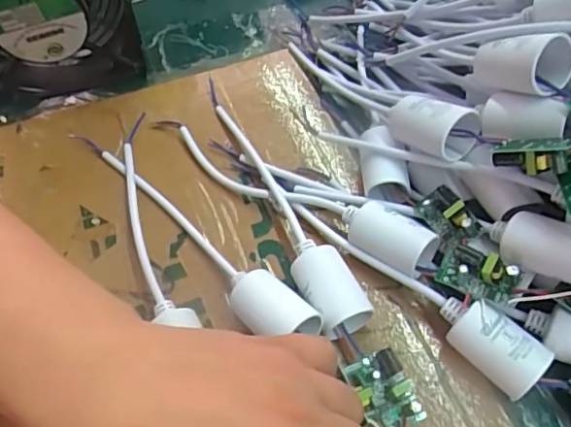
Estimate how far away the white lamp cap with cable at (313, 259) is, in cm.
33.4
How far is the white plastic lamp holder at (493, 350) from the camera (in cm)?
27.1
